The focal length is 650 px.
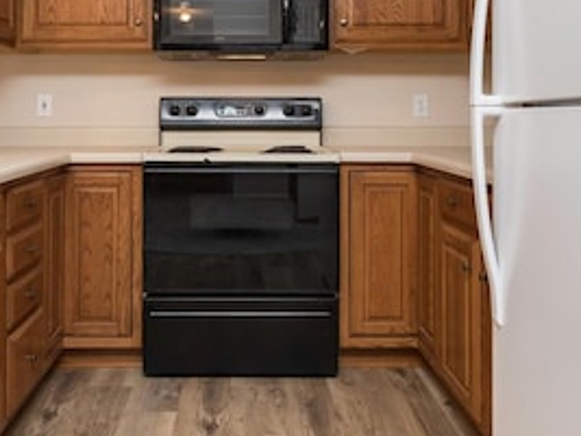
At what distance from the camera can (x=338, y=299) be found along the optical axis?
272 centimetres

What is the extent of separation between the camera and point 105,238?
103 inches

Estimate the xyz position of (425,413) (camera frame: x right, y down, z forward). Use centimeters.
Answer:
(46, 66, 244)

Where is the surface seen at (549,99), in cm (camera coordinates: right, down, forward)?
(42, -20, 108)

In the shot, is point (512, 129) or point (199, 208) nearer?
point (512, 129)

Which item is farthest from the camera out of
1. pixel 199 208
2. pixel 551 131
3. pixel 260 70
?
pixel 260 70

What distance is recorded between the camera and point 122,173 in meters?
2.60

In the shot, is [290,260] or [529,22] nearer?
[529,22]

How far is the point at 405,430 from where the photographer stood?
2.30 metres

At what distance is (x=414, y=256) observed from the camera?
8.99 ft

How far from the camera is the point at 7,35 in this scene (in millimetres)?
2562

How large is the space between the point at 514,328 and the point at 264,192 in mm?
1419

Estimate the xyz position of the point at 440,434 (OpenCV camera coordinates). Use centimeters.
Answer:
(47, 68, 228)

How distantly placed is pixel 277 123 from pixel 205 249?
2.55ft

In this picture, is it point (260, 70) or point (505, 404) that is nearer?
point (505, 404)

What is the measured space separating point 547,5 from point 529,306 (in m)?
0.52

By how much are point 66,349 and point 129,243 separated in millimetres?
512

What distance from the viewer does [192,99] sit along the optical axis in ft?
9.92

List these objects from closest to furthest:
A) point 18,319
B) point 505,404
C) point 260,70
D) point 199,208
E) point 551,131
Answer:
1. point 551,131
2. point 505,404
3. point 18,319
4. point 199,208
5. point 260,70

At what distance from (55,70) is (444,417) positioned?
2239 millimetres

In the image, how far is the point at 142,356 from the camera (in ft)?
8.94

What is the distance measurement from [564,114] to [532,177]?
0.50ft

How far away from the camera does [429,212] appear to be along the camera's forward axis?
8.40ft
